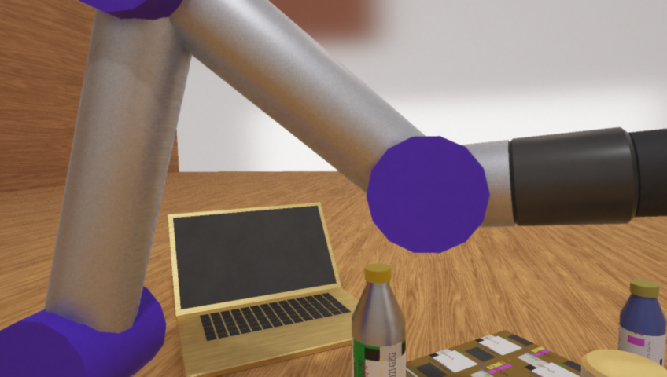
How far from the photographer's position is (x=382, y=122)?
0.312 metres

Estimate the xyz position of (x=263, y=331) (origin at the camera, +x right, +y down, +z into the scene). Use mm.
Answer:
(-120, 245, 707)

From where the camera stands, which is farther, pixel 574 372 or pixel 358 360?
pixel 574 372

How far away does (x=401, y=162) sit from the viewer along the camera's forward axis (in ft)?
1.013

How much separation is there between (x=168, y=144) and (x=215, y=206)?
202.7 centimetres

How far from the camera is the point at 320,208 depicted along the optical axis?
992 mm

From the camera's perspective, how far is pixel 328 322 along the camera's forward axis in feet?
2.412

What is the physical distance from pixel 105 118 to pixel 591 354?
0.494 metres

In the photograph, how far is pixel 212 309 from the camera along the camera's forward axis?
806 millimetres

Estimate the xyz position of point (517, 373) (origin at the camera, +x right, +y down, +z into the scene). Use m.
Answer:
(0.242, 0.244, 0.543)

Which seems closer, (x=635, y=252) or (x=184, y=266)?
(x=184, y=266)

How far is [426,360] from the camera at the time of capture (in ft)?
1.905

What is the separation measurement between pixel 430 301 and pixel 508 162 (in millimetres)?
615

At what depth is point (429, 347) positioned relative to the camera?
2.171 ft

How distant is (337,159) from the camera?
1.061 feet

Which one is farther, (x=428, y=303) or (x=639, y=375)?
(x=428, y=303)

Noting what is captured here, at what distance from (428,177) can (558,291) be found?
754 mm
